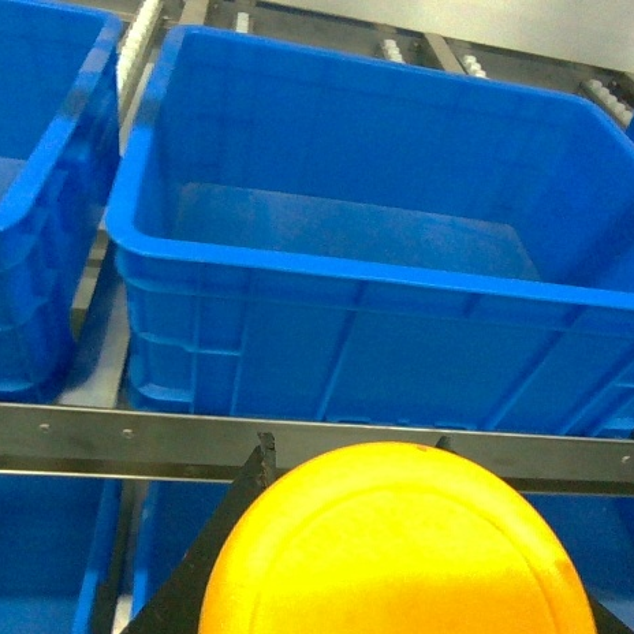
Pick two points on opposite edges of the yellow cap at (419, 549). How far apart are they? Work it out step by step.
Real span ≈ 4.2 cm
Opposite edges: (223, 549), (563, 549)
Span in pixels = 563 − 223 = 340 px
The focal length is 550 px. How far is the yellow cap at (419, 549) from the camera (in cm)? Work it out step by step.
Distance = focal length × real span ÷ span in pixels = 550 × 4.2 ÷ 340 = 6.8 cm
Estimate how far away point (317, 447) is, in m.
0.404
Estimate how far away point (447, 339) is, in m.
0.340
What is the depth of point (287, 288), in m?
0.298
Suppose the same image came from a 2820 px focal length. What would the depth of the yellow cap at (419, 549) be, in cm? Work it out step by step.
Distance = focal length × real span ÷ span in pixels = 2820 × 4.2 ÷ 340 = 34.8 cm
